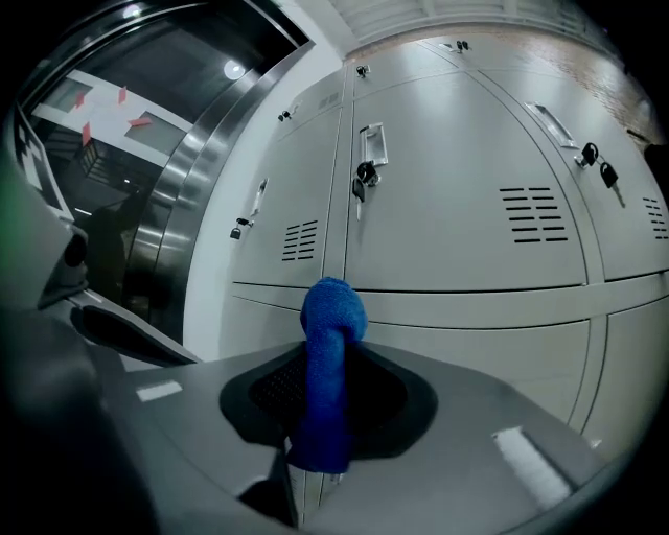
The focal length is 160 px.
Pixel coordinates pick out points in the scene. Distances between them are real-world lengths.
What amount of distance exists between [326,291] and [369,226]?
0.112m

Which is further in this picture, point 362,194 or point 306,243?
point 306,243

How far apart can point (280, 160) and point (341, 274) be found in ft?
1.202

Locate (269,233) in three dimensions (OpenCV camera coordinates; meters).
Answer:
(-0.127, -0.062, 0.291)

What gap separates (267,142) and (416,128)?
55.2cm

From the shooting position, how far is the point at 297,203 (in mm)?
264

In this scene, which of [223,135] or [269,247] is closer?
[269,247]

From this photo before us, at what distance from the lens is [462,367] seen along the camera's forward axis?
0.319 feet

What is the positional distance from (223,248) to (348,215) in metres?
0.363

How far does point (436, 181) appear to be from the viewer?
0.144 metres

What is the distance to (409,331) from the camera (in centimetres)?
13.0

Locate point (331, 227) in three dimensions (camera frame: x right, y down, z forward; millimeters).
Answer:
(-4, -51, 208)

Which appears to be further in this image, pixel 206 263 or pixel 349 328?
pixel 206 263

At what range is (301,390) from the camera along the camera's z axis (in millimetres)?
77

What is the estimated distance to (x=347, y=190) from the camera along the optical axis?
20.8 centimetres

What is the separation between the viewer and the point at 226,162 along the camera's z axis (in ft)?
1.176

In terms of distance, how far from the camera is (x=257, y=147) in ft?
1.470

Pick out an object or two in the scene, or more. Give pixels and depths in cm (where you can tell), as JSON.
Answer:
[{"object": "cloth", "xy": [328, 366], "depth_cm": 7.7}, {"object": "steel column", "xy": [179, 219]}]
